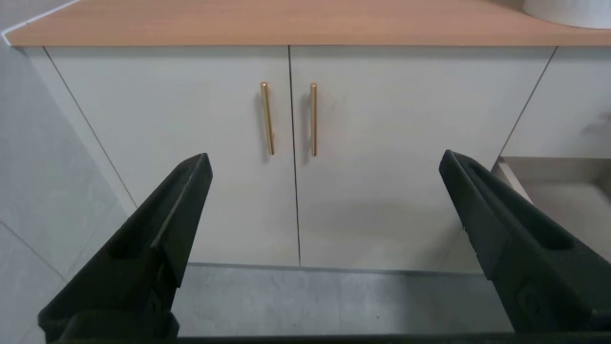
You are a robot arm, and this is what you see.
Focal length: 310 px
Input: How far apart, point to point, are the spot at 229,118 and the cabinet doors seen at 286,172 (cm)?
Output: 17.3 cm
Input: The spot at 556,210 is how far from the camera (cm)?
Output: 75.3 cm
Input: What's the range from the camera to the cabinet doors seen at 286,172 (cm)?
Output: 67.9 cm
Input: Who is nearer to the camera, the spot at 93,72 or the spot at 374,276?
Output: the spot at 93,72
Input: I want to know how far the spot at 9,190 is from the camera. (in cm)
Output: 49.8 cm
